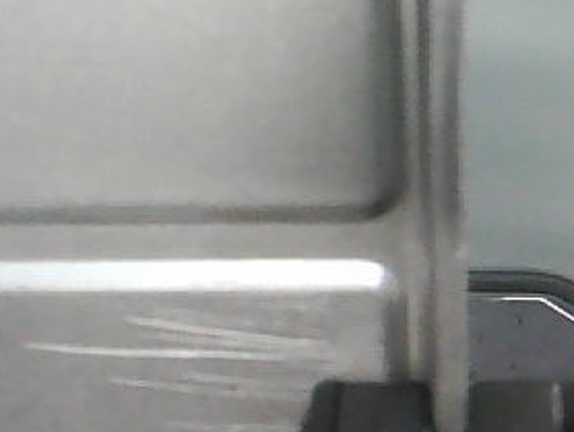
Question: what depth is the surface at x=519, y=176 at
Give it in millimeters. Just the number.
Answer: 971

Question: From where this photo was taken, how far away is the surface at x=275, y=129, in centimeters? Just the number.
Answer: 11.7

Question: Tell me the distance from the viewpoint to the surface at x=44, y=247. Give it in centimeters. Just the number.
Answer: 12.6

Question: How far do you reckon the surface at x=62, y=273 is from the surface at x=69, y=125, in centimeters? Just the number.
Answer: 1.8

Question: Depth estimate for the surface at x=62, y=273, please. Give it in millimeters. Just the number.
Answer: 126

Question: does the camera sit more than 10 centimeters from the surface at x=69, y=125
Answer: Yes

